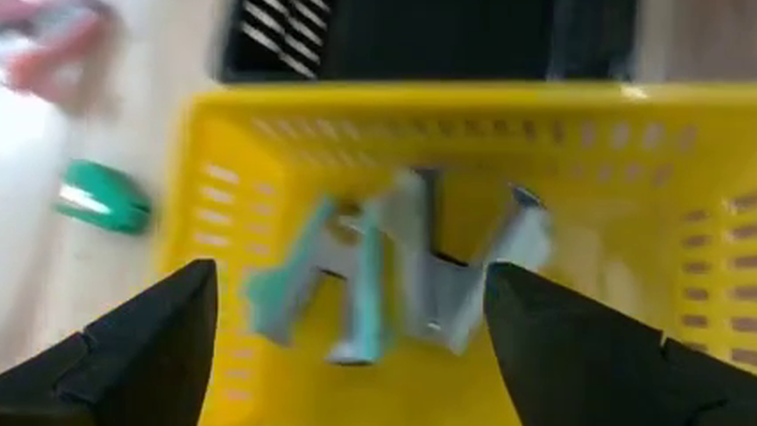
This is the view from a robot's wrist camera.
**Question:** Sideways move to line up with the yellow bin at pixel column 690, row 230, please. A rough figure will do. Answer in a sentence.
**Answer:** That's 0.10 metres to the right.

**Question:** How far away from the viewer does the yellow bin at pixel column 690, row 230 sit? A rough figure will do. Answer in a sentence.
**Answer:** It's about 0.16 metres away.

